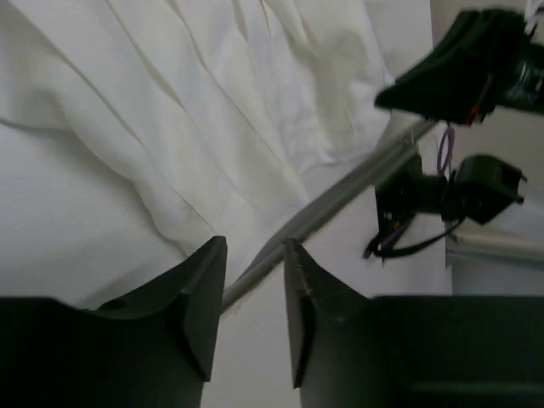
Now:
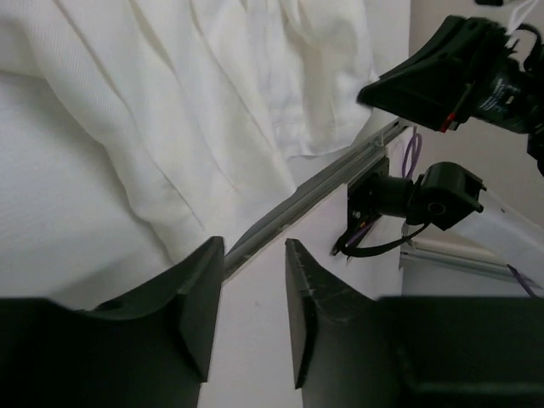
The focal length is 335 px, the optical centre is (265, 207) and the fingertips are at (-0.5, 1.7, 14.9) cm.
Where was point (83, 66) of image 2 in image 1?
[103, 116]
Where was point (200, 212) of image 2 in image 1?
[219, 228]
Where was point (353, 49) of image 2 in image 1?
[362, 57]
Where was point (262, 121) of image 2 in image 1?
[270, 139]
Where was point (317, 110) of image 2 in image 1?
[333, 118]
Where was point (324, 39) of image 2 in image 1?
[332, 51]
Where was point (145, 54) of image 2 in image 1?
[158, 98]
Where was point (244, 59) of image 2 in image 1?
[249, 85]
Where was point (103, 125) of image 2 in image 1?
[125, 163]
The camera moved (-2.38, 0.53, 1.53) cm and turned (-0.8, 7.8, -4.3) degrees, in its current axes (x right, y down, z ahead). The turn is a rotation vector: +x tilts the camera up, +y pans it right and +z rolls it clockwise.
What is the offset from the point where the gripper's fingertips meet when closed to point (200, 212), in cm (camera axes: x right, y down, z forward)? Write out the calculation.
In image 1: (219, 228)
Lens distortion: small
Corrected for the turn = (219, 228) rotated by (0.8, -7.8, 4.3) degrees = (170, 218)
Parallax in x = 170 - 200 = -30 px
Pixels from centre = 170 - 265 = -95 px
Depth = (focal length * move right - pixels from centre * move ahead) / parallax = (335 * (-2.38) - (-95) * 1.53) / (-30) = (-797.3 - (-145.35)) / (-30) = -651.95 / (-30) = 21.7 cm
Right of the camera = (x - centre x) * depth / focal length = (200 - 265) * 21.7 / 335 = -4.2 cm
Down from the camera = (y - centre y) * depth / focal length = (212 - 207) * 21.7 / 335 = 0.3 cm
From the fingertips = (right, down, depth) - fingertips = (-4.2, 0.3, 21.7) - (-0.5, 1.7, 14.9) = (-3.7, -1.4, 6.8) cm
Between the fingers? no
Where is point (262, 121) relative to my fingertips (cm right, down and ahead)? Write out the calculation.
In image 1: (270, 139)
Lens distortion: small
Corrected for the turn = (270, 139) rotated by (0.8, -7.8, 4.3) degrees = (230, 133)
Parallax in x = 230 - 262 = -32 px
Pixels from centre = 230 - 265 = -35 px
Depth = (focal length * move right - pixels from centre * move ahead) / parallax = (335 * (-2.38) - (-35) * 1.53) / (-32) = (-797.3 - (-53.55)) / (-32) = -743.75 / (-32) = 23.2 cm
Right of the camera = (x - centre x) * depth / focal length = (262 - 265) * 23.2 / 335 = -0.2 cm
Down from the camera = (y - centre y) * depth / focal length = (121 - 207) * 23.2 / 335 = -6.0 cm
From the fingertips = (right, down, depth) - fingertips = (-0.2, -6.0, 23.2) - (-0.5, 1.7, 14.9) = (0.3, -7.7, 8.3) cm
Between the fingers? no
